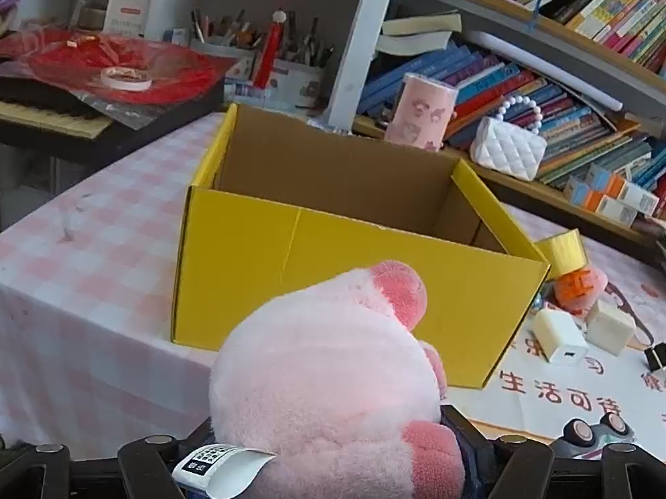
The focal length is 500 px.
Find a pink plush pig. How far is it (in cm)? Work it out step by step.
Pixel: (324, 378)
Edges: (218, 440), (440, 395)
Size in pixels = sqrt((440 - 218)^2 + (440 - 395)^2) = 227 px
True size: about 5.4 cm
Distance = focal length * true size / size in pixels = 500 * 5.4 / 227 = 11.9 cm
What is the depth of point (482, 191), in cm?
43.0
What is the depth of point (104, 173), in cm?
50.6
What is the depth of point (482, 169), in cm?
81.8
